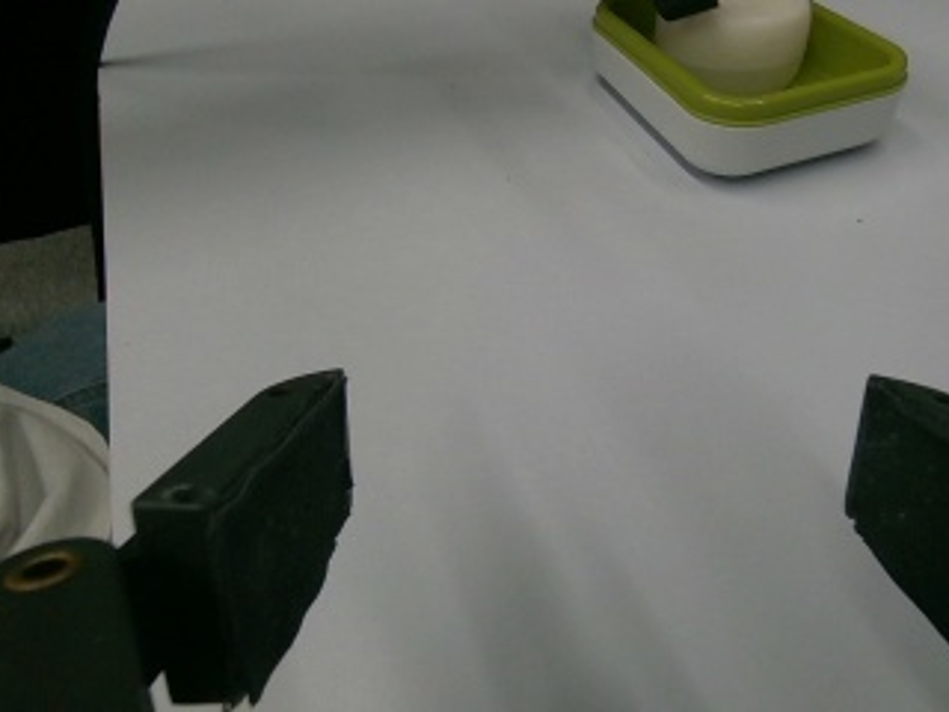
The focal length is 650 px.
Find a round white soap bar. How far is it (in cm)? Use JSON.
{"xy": [739, 43], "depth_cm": 25.6}
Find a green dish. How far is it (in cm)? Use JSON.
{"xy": [876, 66], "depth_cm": 25.8}
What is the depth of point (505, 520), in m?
0.169
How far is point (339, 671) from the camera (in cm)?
14.7
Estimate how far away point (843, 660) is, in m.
0.141
